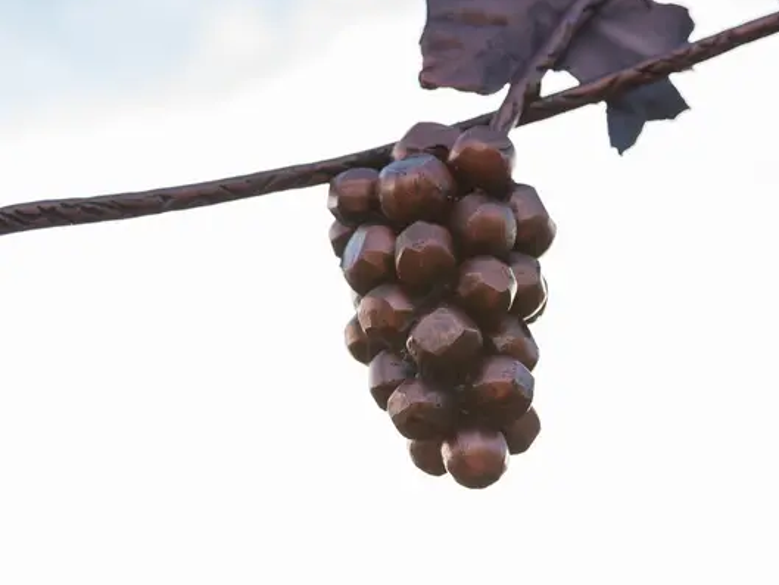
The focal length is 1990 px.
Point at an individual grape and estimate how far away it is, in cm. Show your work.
Pixel: (416, 189)
Edge pixels: (380, 196), (455, 183)
Size in the image = √((455 − 380)² + (196 − 183)²) = 76 px
Real size ≈ 2.8 cm
Depth = focal length × real size ÷ size in the image = 1990 × 2.8 ÷ 76 = 73.3 cm
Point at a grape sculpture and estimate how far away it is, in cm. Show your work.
Pixel: (446, 296)
Edge pixels: (426, 123), (473, 488)
Size in the image = √((473 − 426)² + (488 − 123)²) = 368 px
Real size ≈ 13.5 cm
Depth = focal length × real size ÷ size in the image = 1990 × 13.5 ÷ 368 = 73.0 cm
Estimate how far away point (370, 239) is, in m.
0.734
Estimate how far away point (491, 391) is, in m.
0.713
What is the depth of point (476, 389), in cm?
71.6
